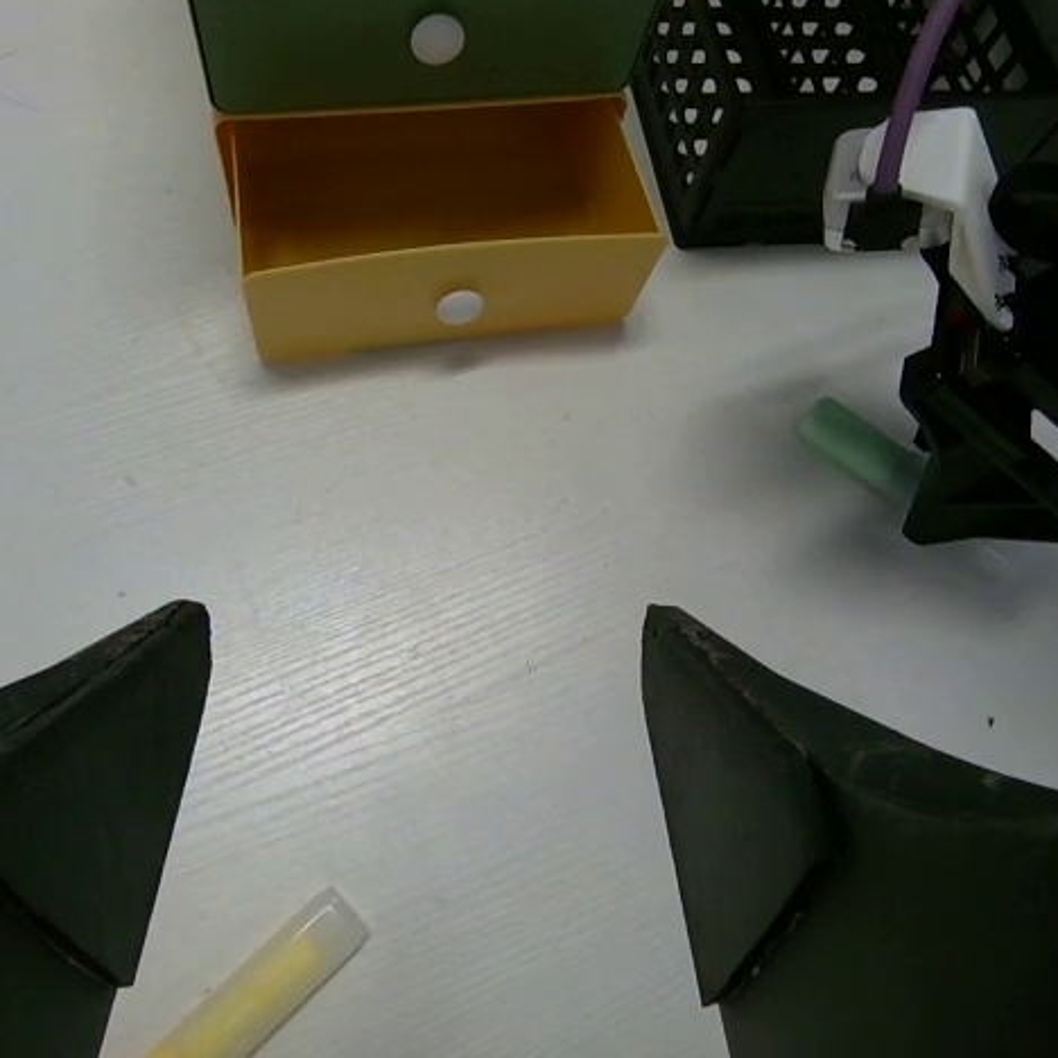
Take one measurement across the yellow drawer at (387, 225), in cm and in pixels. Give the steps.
Real size ≈ 19.3 cm
Endpoints: (243, 242), (645, 195)
Size in pixels = √((645 - 243)² + (242 - 195)²) = 405 px
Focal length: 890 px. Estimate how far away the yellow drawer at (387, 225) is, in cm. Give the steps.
Distance from the camera = focal length × real size / size in pixels = 890 × 19.3 / 405 = 42.4 cm
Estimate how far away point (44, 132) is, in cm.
46.1
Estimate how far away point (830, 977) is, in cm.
7.4
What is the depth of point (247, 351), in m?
0.42
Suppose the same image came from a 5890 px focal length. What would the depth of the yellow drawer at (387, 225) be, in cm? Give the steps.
Distance from the camera = focal length × real size / size in pixels = 5890 × 19.3 / 405 = 280.7 cm
